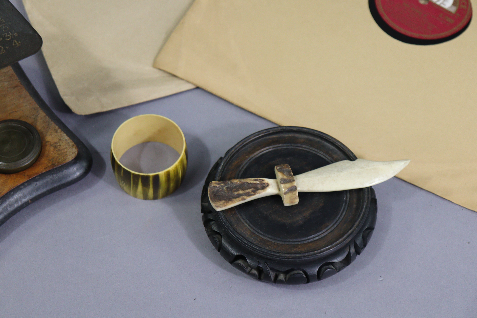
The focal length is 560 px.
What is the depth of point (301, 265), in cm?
40.9
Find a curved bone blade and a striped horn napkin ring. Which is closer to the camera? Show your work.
Curved bone blade: pixel (348, 175), depth ≈ 42.6 cm
Striped horn napkin ring: pixel (145, 135), depth ≈ 49.2 cm
Depths: 42.6 < 49.2
Closer: curved bone blade
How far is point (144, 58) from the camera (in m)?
0.556
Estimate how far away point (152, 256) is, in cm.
45.4
